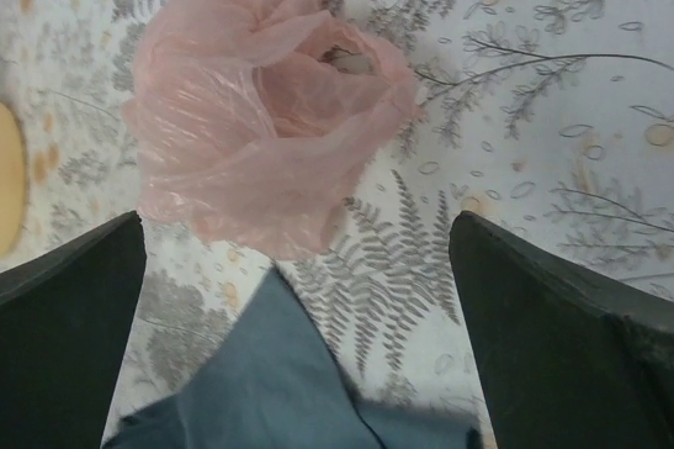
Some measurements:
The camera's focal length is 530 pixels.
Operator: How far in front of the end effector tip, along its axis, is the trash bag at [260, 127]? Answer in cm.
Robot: About 4.8 centimeters
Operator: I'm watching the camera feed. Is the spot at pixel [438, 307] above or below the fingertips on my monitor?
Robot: Below
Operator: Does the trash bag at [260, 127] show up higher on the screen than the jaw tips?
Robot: Yes
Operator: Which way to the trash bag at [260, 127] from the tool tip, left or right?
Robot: Left
